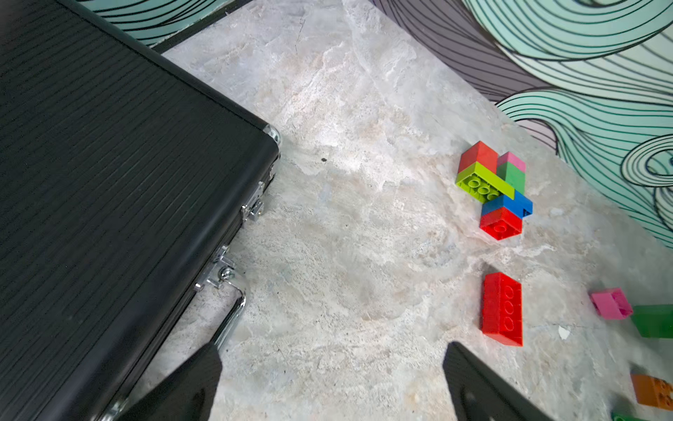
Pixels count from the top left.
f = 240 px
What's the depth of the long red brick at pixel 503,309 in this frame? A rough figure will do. 253 millimeters.
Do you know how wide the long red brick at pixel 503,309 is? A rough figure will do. 44 millimeters.
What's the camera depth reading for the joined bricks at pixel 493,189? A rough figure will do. 312 millimeters.
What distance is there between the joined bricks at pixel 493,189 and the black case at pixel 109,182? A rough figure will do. 383 millimeters.
